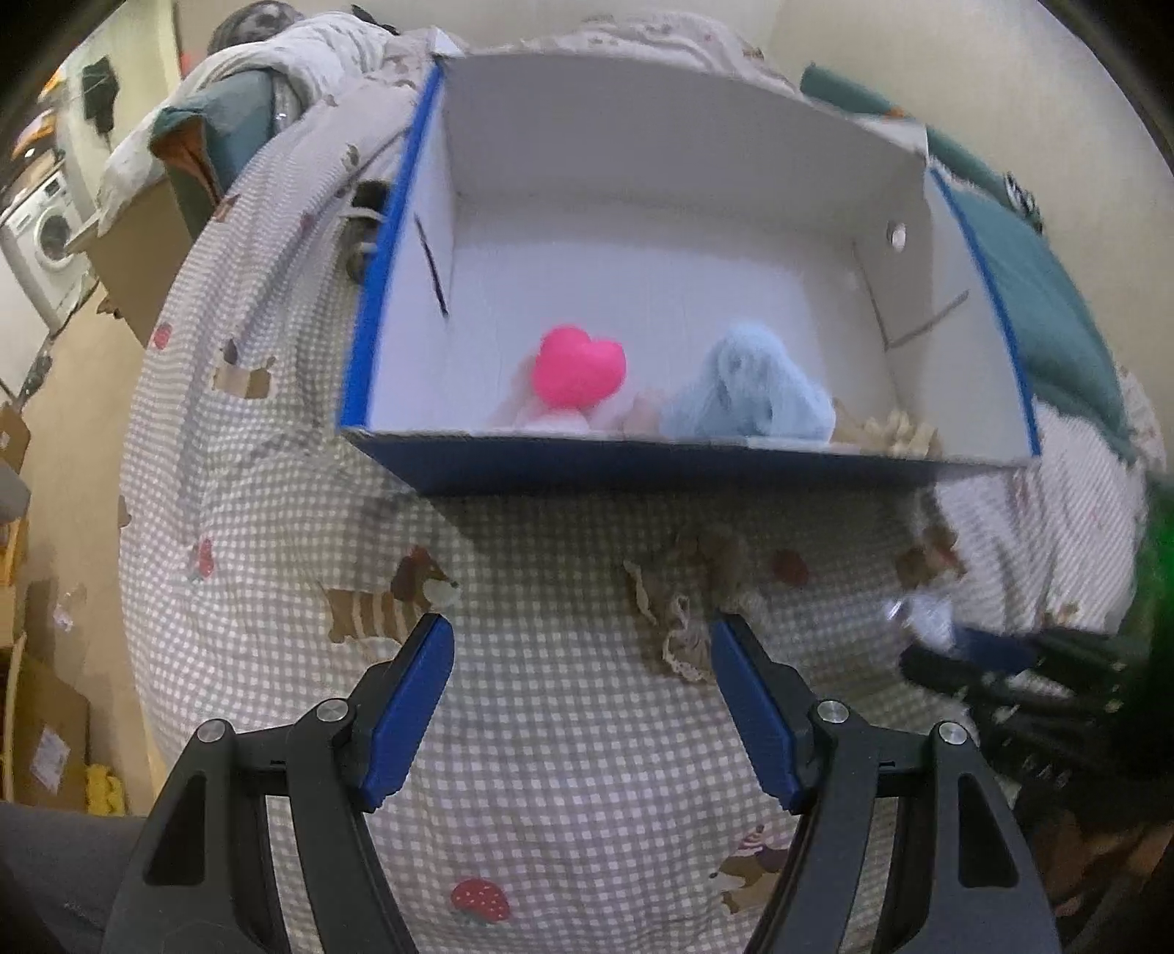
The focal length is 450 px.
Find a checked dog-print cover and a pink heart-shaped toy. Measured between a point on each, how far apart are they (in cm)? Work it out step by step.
Checked dog-print cover: pixel (580, 780), depth: about 15.8 cm
Pink heart-shaped toy: pixel (577, 372), depth: about 21.6 cm
Difference in the image plane: about 17.6 cm
Depth difference = 21.6 - 15.8 = 5.8 cm
Straight-line distance = sqrt(difference in the image plane^2 + depth difference^2) = sqrt(17.6^2 + 5.8^2) = 18.5 cm
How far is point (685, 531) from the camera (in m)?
0.228
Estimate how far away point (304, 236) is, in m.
0.289
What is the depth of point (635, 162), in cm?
24.3
